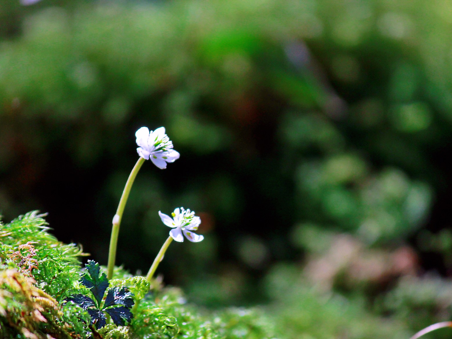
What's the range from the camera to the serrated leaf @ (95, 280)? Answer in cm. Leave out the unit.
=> 13.5
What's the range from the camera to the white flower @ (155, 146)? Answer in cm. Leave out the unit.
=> 13.9
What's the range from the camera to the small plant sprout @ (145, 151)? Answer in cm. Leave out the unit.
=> 13.5
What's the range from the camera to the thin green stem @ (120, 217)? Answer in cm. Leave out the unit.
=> 14.3
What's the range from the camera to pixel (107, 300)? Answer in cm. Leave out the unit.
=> 13.5
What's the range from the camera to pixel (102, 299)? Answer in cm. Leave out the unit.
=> 13.6
